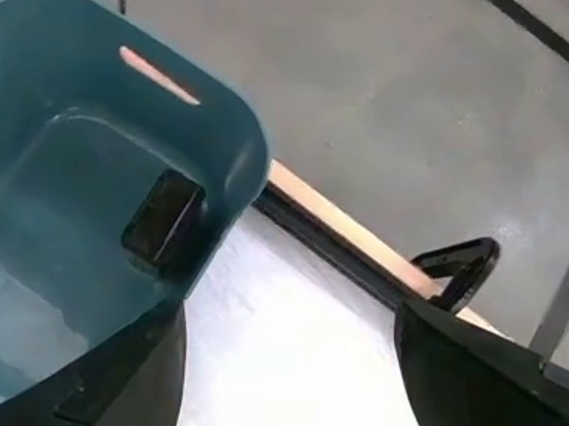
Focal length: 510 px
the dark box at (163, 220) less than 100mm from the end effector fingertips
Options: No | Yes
No
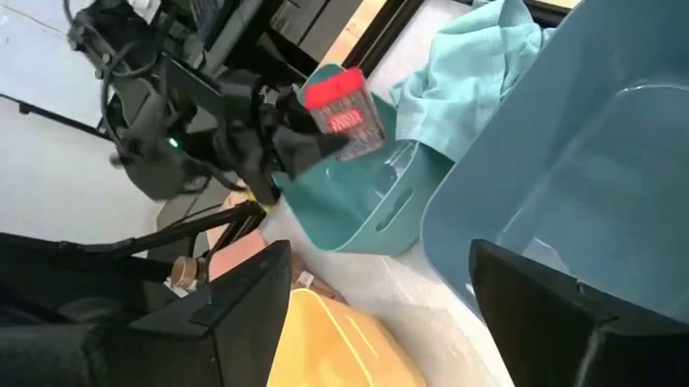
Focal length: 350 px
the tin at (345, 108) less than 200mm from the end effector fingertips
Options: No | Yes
No
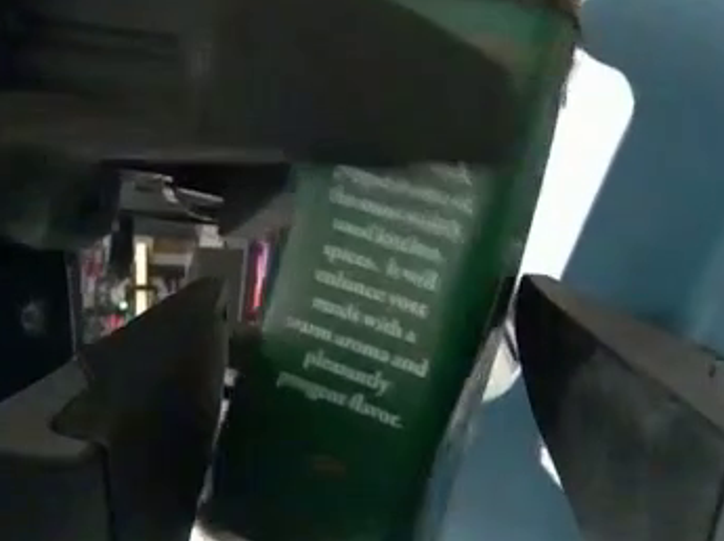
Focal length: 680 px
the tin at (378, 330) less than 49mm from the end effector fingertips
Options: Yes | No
Yes
